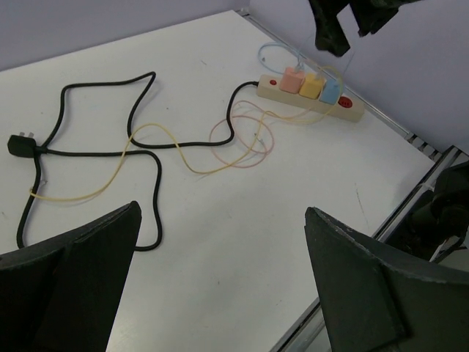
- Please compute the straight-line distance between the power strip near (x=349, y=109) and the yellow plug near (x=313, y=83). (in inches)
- 4.1 inches
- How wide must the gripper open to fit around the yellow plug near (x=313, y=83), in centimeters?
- 4.2 centimeters
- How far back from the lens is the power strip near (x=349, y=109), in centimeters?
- 64.0 centimeters
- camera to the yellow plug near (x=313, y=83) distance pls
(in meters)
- 0.609 meters
